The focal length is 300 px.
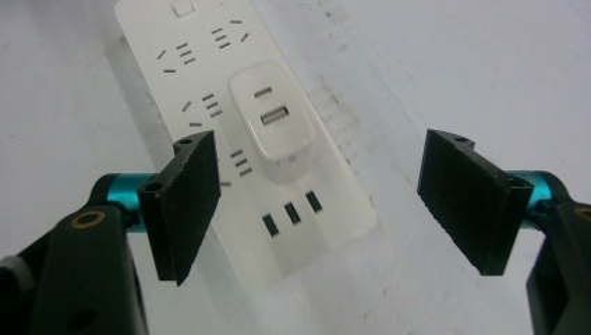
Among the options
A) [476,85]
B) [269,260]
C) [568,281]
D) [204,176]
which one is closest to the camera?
[568,281]

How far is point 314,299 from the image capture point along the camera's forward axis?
0.622 feet

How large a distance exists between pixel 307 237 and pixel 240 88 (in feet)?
0.330

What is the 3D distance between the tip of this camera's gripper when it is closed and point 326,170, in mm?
68

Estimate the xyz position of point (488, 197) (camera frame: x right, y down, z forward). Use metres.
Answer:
(0.051, 0.008, 0.079)

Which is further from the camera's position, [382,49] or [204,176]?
[382,49]

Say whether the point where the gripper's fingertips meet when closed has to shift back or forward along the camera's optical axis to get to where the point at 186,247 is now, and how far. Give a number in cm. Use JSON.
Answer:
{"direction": "back", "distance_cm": 2.9}

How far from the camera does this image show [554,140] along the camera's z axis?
0.219 m

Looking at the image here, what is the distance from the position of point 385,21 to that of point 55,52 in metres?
0.259

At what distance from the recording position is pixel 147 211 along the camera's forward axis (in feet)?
0.239

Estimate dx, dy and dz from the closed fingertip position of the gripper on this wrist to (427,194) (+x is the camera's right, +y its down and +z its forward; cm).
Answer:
(4.0, 0.4, -0.2)

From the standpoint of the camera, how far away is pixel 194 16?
20.6 cm

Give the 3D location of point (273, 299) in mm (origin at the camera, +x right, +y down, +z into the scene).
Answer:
(-13, 83, 189)

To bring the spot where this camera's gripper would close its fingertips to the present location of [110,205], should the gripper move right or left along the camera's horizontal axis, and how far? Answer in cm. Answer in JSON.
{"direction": "left", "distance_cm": 5.8}

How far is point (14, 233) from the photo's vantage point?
0.197 meters

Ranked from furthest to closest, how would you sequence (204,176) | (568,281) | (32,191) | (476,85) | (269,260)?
(476,85)
(32,191)
(269,260)
(204,176)
(568,281)

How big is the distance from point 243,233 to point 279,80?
0.320ft

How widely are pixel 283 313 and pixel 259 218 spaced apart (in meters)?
0.064

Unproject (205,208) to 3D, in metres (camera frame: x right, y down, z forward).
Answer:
(-0.029, 0.014, 0.099)

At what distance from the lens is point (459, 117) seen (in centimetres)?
22.2

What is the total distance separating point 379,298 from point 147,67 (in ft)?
0.689

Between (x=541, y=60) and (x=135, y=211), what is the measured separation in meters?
0.299

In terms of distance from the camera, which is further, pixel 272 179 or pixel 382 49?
pixel 382 49

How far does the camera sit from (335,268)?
194 millimetres

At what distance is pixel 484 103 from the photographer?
226 mm

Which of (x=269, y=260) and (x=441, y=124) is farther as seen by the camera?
(x=441, y=124)

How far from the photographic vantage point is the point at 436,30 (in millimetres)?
242
